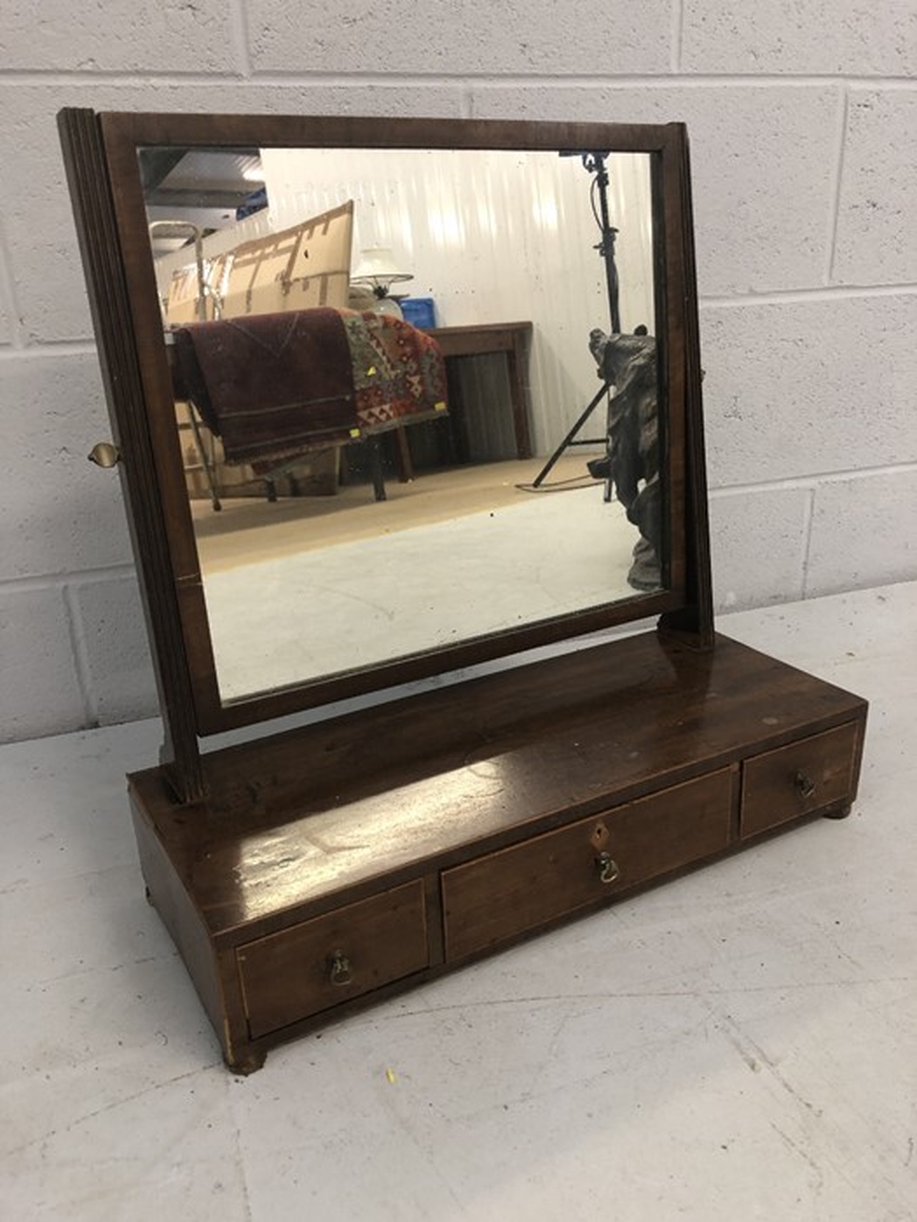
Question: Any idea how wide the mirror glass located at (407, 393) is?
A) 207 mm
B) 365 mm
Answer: B

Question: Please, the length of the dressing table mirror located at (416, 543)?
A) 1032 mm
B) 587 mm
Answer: B

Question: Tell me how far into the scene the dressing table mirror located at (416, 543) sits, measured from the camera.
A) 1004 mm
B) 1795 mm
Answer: A

